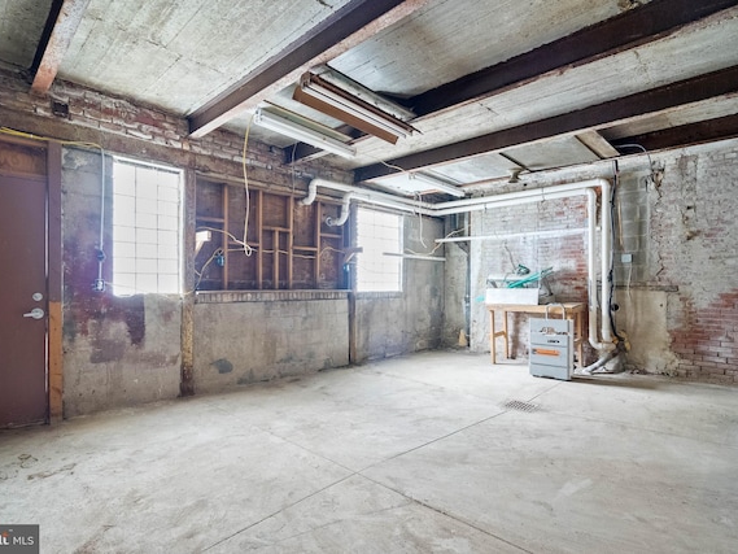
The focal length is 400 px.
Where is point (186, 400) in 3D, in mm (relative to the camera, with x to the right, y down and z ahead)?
(-1932, 1301, 4160)

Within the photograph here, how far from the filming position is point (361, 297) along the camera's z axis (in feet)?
20.6

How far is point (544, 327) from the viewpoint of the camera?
5325 millimetres

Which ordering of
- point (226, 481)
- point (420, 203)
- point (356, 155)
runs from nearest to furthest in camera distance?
point (226, 481) → point (356, 155) → point (420, 203)

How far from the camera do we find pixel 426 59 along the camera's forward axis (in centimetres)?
306

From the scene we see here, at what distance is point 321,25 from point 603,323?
5188 millimetres

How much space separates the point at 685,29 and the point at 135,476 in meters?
4.43

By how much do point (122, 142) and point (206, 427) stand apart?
2.85 m

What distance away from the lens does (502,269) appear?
23.0 ft

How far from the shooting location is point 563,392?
4648mm

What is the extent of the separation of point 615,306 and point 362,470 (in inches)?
191

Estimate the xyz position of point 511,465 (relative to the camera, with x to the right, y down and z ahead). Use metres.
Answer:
(0.98, 1.29, 2.74)

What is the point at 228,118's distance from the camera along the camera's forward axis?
12.2ft

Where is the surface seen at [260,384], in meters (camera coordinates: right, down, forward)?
(-1.34, 1.32, 4.84)

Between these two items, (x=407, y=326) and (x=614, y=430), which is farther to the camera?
(x=407, y=326)

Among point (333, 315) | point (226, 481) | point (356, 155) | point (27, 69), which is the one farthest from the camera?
point (333, 315)

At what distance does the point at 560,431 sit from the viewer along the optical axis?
3.38 metres

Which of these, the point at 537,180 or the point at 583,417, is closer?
the point at 583,417

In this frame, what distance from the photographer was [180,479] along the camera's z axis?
8.17ft

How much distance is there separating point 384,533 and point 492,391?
10.00 feet

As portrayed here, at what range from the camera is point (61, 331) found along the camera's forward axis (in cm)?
352

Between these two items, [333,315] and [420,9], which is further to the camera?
[333,315]

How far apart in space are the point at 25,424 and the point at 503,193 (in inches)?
272
